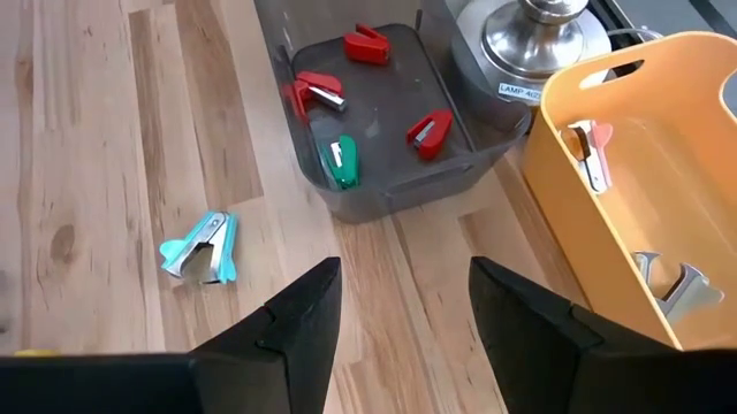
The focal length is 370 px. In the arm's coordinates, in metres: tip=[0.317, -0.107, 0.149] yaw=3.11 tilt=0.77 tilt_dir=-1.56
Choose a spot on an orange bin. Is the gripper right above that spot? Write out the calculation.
Orange bin: pixel (663, 213)
Spot straight below the gripper: (401, 327)
Error right in the picture: about 0.196 m
Error up in the picture: about 0.080 m
Picture right, in the arm's axes = (cos(yaw), sin(yaw)) = (cos(3.11), sin(3.11)) = (-1.000, 0.032)
Picture up, in the arm's axes = (-sin(yaw), cos(yaw)) = (-0.032, -1.000)
Move = error right * picture right + error up * picture up = 0.196 * (-1.000, 0.032) + 0.080 * (-0.032, -1.000) = (-0.199, -0.074) m
Target = tip + move = (0.317, -0.107) + (-0.199, -0.074) = (0.118, -0.181) m
Distance to move = sqrt((-0.199)^2 + (-0.074)^2) = 0.212 m
Lined up (within 0.02 m)? 0.212 >= 0.02, so no
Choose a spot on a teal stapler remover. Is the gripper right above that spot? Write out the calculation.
Teal stapler remover: pixel (213, 231)
Spot straight below the gripper: (401, 327)
Error right in the picture: about -0.133 m
Error up in the picture: about 0.064 m
Picture right, in the arm's axes = (cos(yaw), sin(yaw)) = (cos(3.11), sin(3.11)) = (-1.000, 0.032)
Picture up, in the arm's axes = (-sin(yaw), cos(yaw)) = (-0.032, -1.000)
Move = error right * picture right + error up * picture up = -0.133 * (-1.000, 0.032) + 0.064 * (-0.032, -1.000) = (0.131, -0.068) m
Target = tip + move = (0.317, -0.107) + (0.131, -0.068) = (0.448, -0.175) m
Distance to move = sqrt(0.131^2 + (-0.068)^2) = 0.148 m
Lined up (within 0.02 m)? 0.148 >= 0.02, so no
